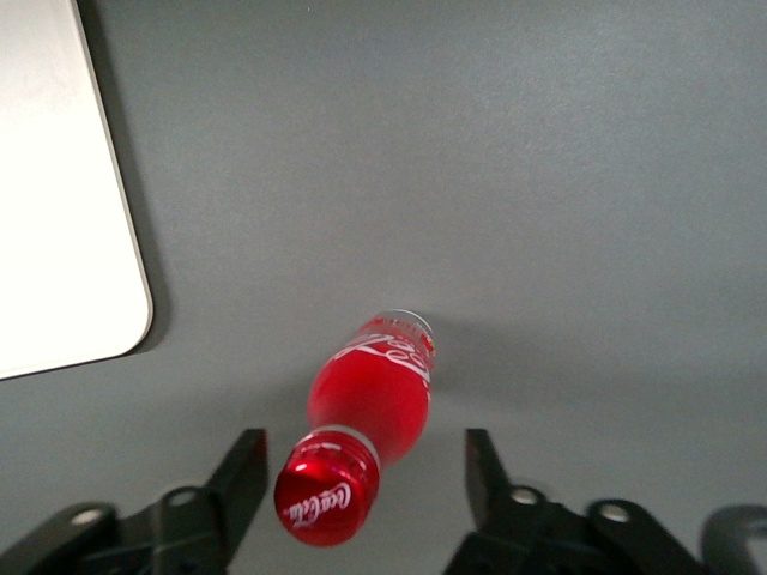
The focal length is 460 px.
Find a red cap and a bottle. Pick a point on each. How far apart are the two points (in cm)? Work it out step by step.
Red cap: pixel (326, 490), depth ≈ 11.7 cm
Bottle: pixel (368, 398), depth ≈ 16.9 cm
Offset in the image plane ≈ 1.4 cm
Depth offset = 16.9 − 11.7 = 5.2 cm
Straight-line distance = √(offset in the image plane² + depth offset²) = √(1.4² + 5.2²) = 5.4 cm
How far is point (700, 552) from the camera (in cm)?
30.0
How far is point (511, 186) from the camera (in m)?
0.29
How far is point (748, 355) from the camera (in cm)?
28.5
